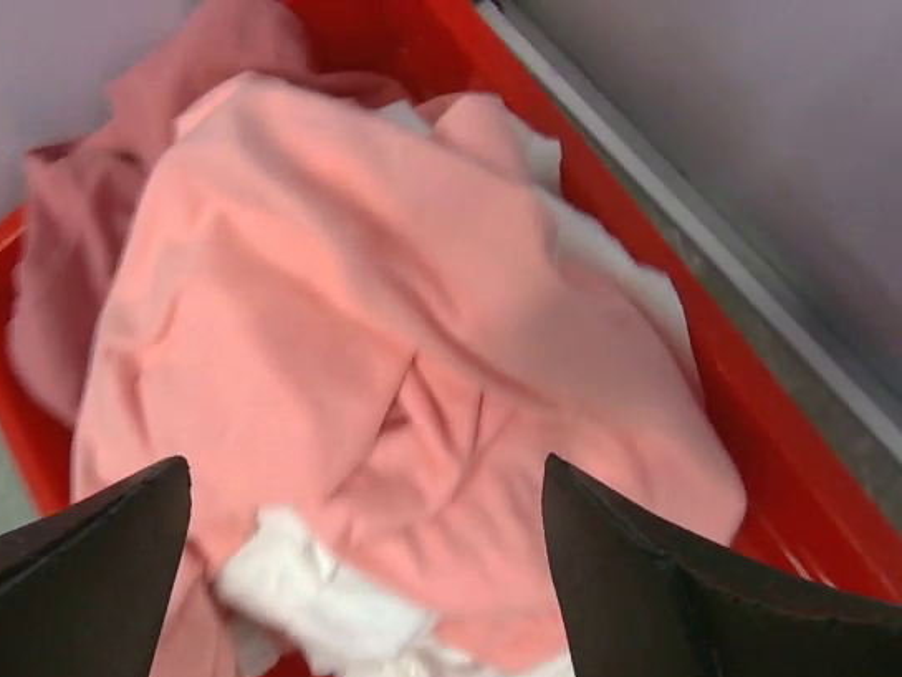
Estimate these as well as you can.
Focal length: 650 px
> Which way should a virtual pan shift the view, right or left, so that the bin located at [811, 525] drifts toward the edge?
left
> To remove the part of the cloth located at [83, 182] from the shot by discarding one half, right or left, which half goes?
left
